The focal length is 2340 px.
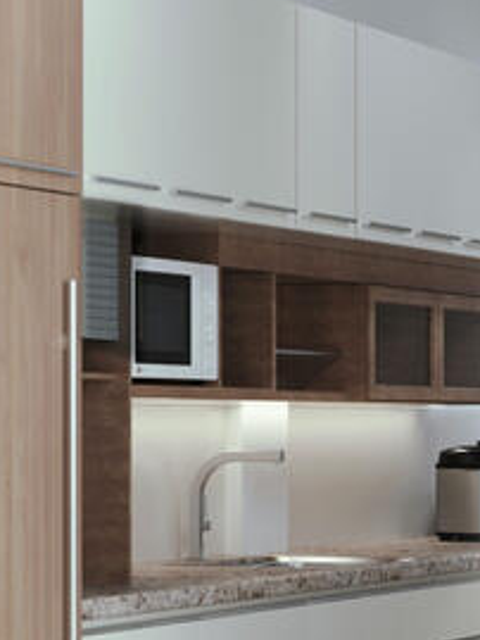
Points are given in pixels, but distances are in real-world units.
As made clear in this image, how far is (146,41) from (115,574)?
115cm

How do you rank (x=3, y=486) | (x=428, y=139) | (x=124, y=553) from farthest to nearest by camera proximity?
(x=428, y=139) → (x=124, y=553) → (x=3, y=486)

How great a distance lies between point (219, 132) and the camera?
5216 mm

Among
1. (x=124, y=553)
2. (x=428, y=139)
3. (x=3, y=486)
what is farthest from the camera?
(x=428, y=139)

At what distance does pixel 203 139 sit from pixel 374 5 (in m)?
2.18

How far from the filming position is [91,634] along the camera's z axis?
4.53m

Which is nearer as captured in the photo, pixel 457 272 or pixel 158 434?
pixel 158 434

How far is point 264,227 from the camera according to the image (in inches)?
217

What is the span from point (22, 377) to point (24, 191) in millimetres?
352

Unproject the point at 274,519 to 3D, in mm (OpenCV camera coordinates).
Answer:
(93, 539, 6300)

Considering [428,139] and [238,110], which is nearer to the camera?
[238,110]

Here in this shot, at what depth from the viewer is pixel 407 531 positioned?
7319 mm

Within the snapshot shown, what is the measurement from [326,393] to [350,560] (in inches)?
19.6

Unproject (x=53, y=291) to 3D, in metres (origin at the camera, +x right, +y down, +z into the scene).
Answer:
(-0.36, -0.05, 4.46)

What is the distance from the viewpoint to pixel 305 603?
5.33 metres

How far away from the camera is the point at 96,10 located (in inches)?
185

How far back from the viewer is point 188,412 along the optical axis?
5.96 metres

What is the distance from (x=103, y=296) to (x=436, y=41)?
284cm

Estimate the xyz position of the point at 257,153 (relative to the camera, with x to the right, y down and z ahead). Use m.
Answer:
(0.04, -0.38, 5.39)

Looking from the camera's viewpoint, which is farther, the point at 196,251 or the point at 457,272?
the point at 457,272

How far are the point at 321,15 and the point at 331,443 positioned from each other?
1.57 meters

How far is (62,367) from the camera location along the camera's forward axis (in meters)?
4.47

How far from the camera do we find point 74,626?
4.43 m
